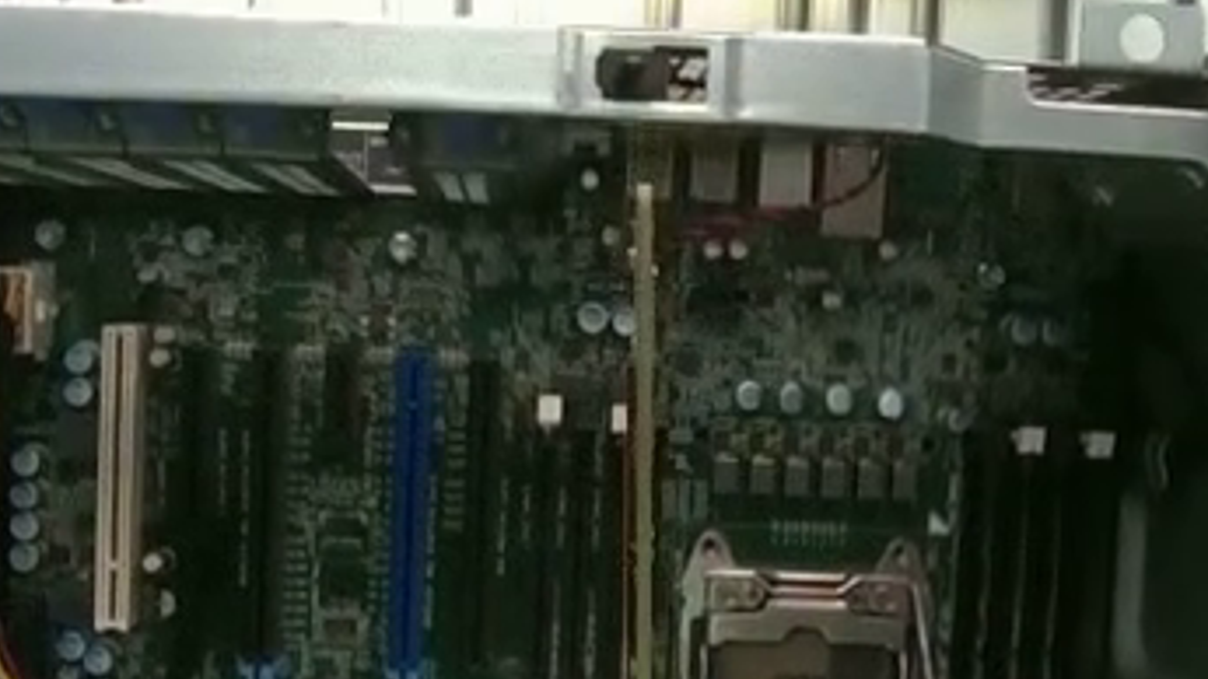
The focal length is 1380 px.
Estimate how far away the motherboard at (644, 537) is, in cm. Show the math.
Physical size ≈ 30.5 cm
Opposite edges: (11, 593), (1065, 501)
Size in the image = √((1065 - 11)² + (593 - 501)²) = 1058 px
Depth = focal length · physical size / size in the image = 1380 · 30.5 / 1058 = 39.8 cm
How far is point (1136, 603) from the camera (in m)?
0.399
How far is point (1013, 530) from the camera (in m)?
0.402
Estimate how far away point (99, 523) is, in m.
0.381
